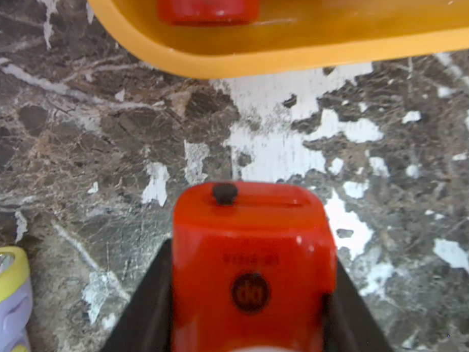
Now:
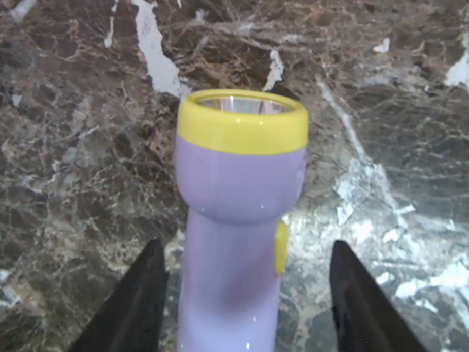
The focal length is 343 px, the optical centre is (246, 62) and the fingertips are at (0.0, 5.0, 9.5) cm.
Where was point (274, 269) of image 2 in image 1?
out of view
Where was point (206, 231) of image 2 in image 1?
out of view
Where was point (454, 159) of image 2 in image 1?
[160, 253]
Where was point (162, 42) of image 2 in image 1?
out of view
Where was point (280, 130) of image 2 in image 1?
out of view
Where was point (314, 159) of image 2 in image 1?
[63, 281]
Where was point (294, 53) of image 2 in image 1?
[32, 209]
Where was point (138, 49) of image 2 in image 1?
out of view
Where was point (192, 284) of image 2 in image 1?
out of view
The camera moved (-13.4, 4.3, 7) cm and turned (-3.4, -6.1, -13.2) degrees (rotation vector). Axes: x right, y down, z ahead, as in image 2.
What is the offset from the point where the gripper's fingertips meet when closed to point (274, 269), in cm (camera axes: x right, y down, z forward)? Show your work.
Same point in image 1: out of view, so can't triangulate
Depth ~ 11.0 cm
Right of the camera ~ 0.9 cm
Down from the camera ~ 6.2 cm
From the fingertips = (right, down, depth) - fingertips = (0.9, 6.2, 11.0) - (0.0, 5.0, 9.5) = (0.9, 1.2, 1.5) cm
Would closing now pinch that exact spot? maybe
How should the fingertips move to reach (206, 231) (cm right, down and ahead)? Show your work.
Same point in image 1: out of view, so can't triangulate
Depth ~ 10.7 cm
Right of the camera ~ -1.3 cm
Down from the camera ~ 4.9 cm
From the fingertips = (right, down, depth) - fingertips = (-1.3, 4.9, 10.7) - (0.0, 5.0, 9.5) = (-1.3, -0.1, 1.2) cm
Would closing now pinch that exact spot? maybe
